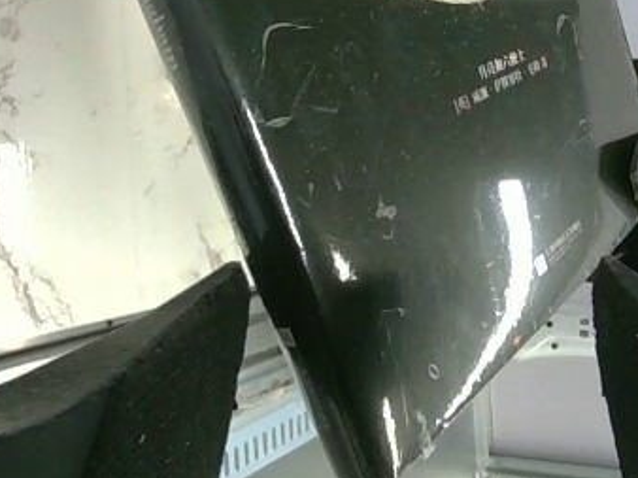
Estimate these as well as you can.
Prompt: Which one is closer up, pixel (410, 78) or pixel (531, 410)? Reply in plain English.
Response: Pixel (410, 78) is nearer.

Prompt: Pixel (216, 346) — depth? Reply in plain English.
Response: The depth is 0.134 m.

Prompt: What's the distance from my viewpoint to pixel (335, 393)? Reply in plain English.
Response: Roughly 0.136 m from the viewpoint.

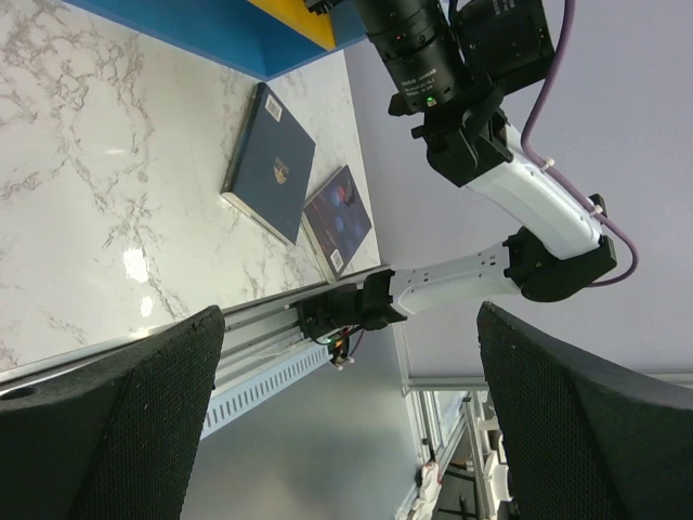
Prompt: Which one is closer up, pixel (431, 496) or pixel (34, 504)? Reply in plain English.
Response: Pixel (34, 504) is nearer.

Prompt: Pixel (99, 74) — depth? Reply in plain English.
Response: The depth is 0.445 m.

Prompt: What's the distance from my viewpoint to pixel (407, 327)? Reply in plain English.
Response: Roughly 1.030 m from the viewpoint.

